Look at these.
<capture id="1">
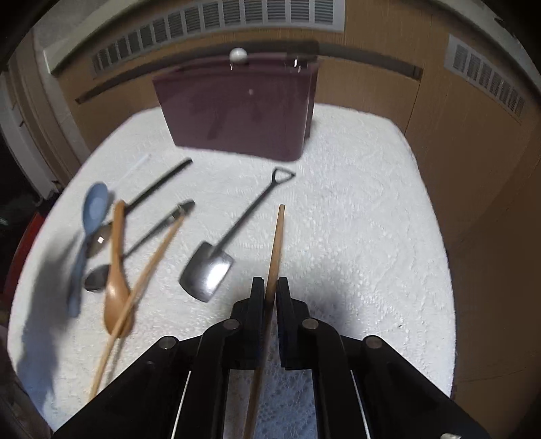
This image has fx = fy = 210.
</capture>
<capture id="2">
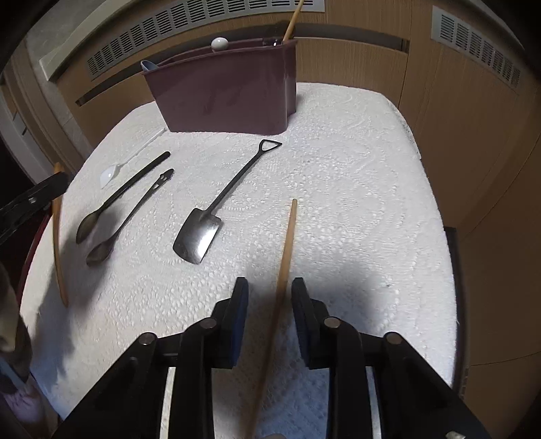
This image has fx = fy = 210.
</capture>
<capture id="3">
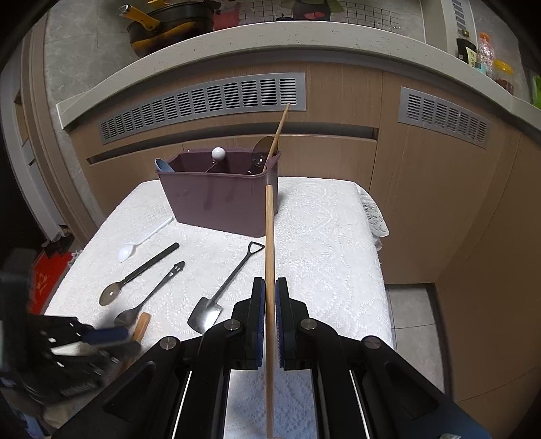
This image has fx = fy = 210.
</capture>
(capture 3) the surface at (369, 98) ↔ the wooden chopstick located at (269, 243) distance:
36 cm
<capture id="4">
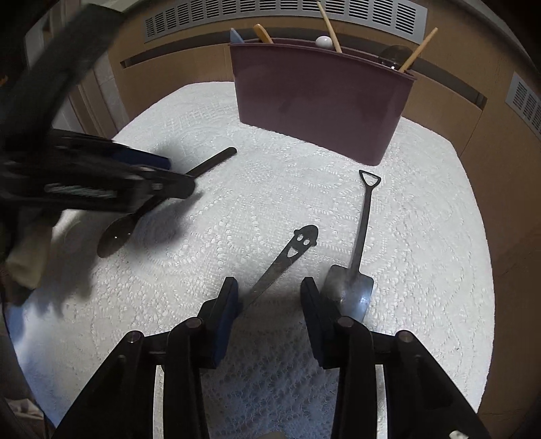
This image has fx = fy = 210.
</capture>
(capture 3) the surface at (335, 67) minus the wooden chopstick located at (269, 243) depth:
14 cm
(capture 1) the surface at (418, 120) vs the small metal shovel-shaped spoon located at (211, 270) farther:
the surface at (418, 120)
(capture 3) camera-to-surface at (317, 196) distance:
38 cm
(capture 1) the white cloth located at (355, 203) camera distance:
18 cm
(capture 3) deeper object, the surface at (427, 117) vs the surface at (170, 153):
the surface at (170, 153)
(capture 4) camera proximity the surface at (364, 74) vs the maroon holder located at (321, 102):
the surface at (364, 74)
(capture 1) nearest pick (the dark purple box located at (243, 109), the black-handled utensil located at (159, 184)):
the dark purple box
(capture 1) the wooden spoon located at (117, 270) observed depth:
14 cm
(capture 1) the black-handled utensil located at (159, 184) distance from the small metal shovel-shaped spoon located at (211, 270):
13 cm
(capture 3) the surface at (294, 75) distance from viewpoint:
31 cm
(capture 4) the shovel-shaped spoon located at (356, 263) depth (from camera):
13 cm
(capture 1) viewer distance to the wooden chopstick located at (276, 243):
16 cm
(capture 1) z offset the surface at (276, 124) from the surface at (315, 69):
4 cm
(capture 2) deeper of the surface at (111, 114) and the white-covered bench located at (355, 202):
the surface at (111, 114)
